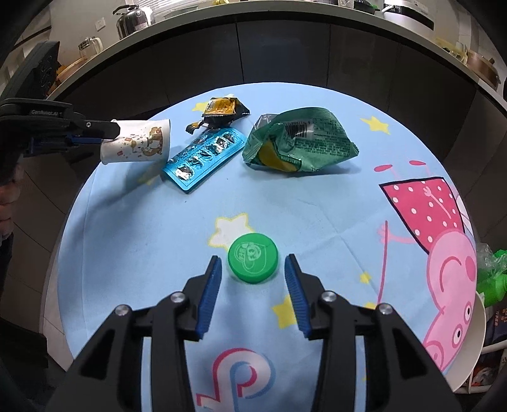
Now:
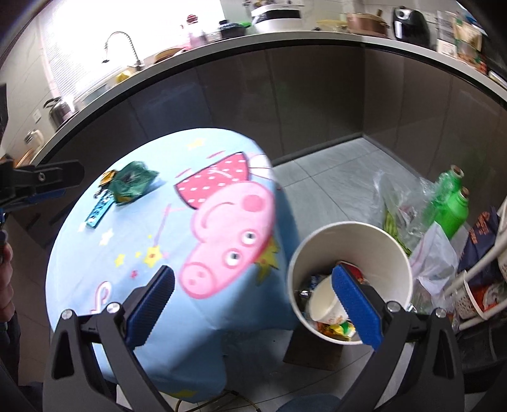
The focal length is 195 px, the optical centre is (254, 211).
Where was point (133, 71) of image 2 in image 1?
[234, 3]
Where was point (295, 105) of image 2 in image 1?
[405, 111]
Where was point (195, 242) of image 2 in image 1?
[435, 312]
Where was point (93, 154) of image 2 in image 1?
[165, 74]
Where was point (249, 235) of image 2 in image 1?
[468, 310]
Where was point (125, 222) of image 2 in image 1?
[287, 216]
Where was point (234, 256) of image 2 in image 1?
[458, 333]
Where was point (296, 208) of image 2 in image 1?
hidden
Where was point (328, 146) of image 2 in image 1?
hidden
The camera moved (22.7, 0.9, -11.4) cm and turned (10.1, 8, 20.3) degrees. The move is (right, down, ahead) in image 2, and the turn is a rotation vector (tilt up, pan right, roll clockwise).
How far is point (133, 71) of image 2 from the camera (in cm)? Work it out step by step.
Match in image 1: (234, 3)
Lens distortion: too large to triangulate
Depth ≈ 86.3 cm
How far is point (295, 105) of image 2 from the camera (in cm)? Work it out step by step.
Match in image 1: (405, 111)
Lens distortion: too large to triangulate
Depth ≈ 95.8 cm
